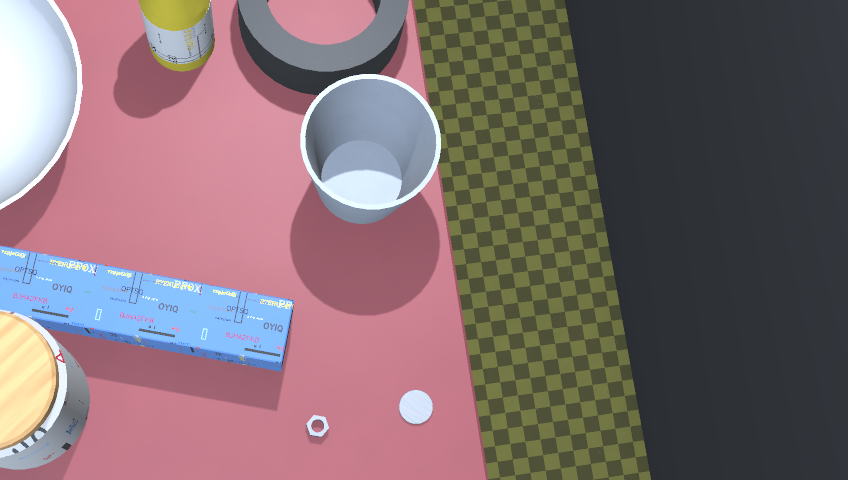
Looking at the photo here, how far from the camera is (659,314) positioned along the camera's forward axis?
1.516m

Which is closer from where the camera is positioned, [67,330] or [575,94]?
[67,330]

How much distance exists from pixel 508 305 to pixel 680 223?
0.311 metres

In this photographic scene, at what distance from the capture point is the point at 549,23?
174.2 centimetres

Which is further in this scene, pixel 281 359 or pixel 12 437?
pixel 281 359

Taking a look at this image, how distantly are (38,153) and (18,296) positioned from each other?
9.9 centimetres

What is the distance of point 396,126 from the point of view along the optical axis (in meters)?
0.886

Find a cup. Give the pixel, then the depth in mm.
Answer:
[369, 146], 920 mm

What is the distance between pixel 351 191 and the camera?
91.2cm

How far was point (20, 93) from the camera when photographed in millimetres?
900

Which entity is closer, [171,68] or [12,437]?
[12,437]

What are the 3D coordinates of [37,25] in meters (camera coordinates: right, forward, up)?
(-0.251, 0.888, 0.139)

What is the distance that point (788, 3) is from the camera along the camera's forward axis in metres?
1.083

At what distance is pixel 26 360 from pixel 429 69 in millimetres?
1030

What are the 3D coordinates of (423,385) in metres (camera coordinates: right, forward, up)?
(0.000, 0.893, -0.095)

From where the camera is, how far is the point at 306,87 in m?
0.915

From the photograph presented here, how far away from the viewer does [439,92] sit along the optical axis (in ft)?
5.593

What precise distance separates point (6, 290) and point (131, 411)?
11.0 cm
